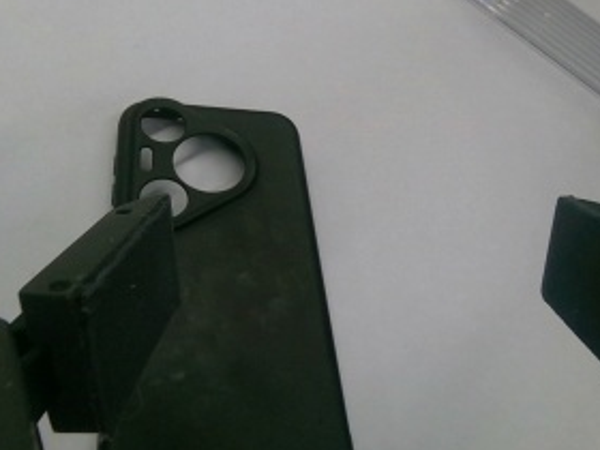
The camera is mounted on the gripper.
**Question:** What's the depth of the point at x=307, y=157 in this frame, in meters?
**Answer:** 0.219 meters

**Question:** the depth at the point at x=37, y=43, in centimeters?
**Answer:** 21.0 centimeters

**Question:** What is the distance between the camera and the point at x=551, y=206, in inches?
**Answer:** 9.7 inches

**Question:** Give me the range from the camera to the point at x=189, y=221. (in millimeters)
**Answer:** 174 millimeters

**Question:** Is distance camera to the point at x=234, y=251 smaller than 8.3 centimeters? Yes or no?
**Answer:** no

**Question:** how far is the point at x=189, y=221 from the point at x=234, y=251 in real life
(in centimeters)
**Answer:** 2.0 centimeters

